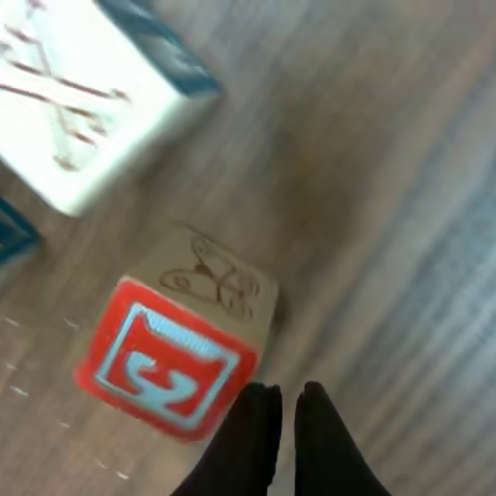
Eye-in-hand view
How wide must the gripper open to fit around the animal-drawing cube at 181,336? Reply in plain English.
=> About 3.0 centimetres across.
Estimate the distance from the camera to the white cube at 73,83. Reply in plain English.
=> 6.8 centimetres or so.
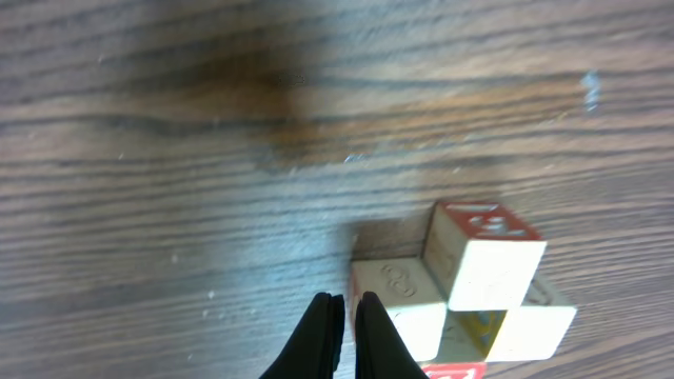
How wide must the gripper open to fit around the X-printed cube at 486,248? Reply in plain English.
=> About 4.3 centimetres across.
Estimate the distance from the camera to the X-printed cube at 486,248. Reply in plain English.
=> 11.6 centimetres or so.
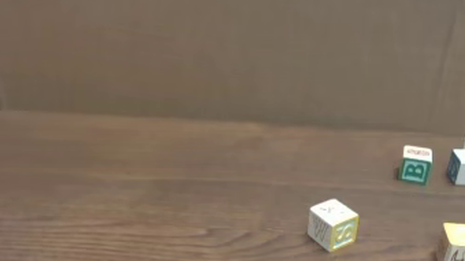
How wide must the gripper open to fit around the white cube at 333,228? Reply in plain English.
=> About 4.7 centimetres across.
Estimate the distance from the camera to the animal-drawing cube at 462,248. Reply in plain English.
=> 34.8 centimetres or so.
